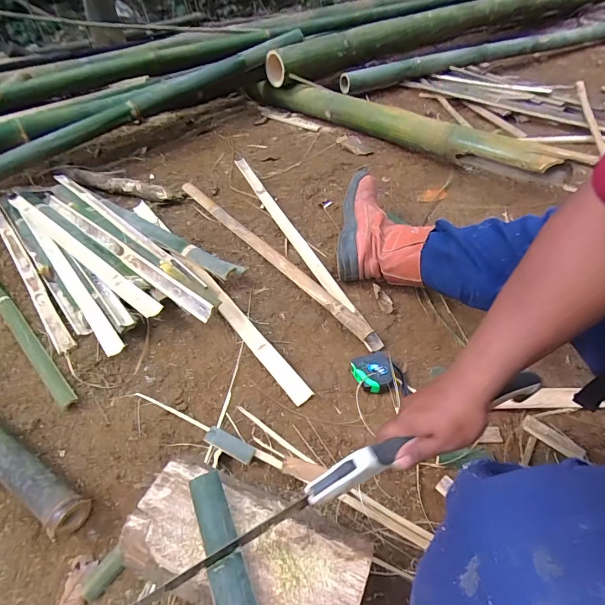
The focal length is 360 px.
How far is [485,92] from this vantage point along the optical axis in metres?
1.49

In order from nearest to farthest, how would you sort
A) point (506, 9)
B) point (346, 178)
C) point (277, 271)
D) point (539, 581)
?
point (539, 581) → point (277, 271) → point (346, 178) → point (506, 9)

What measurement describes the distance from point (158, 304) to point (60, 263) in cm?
35.2

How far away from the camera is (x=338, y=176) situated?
1.14 metres

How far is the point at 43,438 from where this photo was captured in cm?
61.0

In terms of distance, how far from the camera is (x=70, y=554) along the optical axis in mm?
502

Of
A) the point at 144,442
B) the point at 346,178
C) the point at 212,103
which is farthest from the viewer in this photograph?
the point at 212,103

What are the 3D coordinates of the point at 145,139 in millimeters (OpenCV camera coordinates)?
(-679, -708, 1569)

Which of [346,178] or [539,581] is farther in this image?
[346,178]

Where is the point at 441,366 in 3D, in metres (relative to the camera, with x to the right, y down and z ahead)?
(0.260, 0.120, 0.679)

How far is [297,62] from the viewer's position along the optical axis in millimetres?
1480

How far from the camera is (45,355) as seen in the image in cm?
71.1

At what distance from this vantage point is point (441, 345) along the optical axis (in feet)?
2.35

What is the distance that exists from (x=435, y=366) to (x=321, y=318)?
243 mm

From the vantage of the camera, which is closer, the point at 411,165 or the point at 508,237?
the point at 508,237

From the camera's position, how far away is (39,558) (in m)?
0.50

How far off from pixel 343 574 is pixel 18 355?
742 mm

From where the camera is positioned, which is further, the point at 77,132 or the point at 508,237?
the point at 77,132

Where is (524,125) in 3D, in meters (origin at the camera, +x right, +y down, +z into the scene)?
(0.852, -0.681, 1.389)

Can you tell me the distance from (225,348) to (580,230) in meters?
0.58

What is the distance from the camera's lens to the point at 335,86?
5.870ft

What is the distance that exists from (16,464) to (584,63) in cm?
293.7

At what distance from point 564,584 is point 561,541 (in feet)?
0.05
